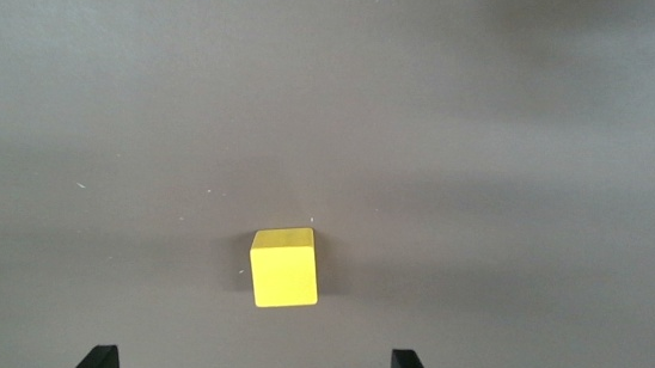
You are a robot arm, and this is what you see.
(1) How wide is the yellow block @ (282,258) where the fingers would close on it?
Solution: about 1.9 inches
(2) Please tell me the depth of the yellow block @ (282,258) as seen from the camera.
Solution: about 13.9 inches
